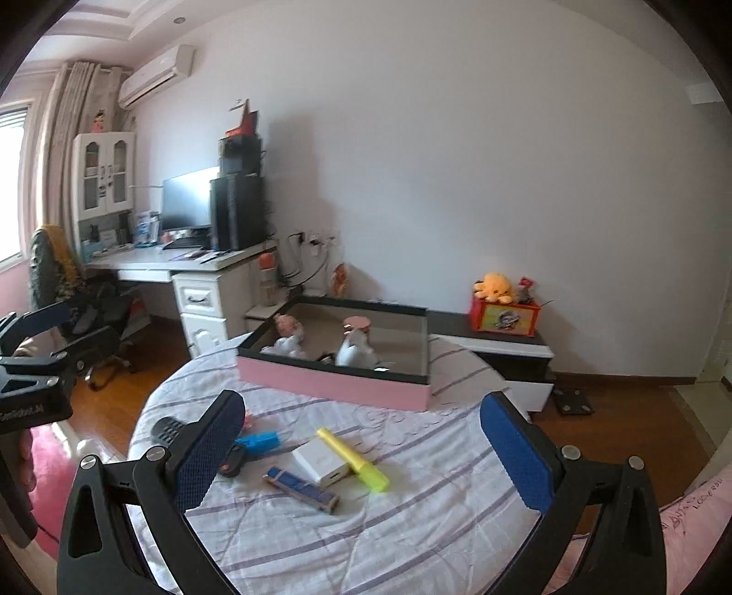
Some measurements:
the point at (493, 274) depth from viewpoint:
1.21 m
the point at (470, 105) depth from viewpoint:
1.04 m
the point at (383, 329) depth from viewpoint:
0.57 m
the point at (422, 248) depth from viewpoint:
1.37 m
